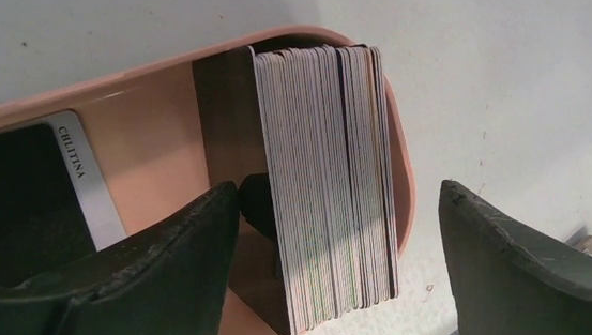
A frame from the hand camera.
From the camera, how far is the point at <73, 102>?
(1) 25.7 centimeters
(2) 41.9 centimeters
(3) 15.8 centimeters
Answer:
(3)
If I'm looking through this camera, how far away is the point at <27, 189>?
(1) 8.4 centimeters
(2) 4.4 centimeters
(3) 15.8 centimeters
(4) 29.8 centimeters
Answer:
(3)
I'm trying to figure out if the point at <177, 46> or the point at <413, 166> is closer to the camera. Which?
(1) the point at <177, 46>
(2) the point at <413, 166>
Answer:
(1)
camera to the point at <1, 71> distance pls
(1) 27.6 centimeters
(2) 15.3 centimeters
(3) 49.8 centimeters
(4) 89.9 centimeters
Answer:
(2)
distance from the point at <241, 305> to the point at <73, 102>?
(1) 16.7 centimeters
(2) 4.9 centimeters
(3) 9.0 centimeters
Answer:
(3)
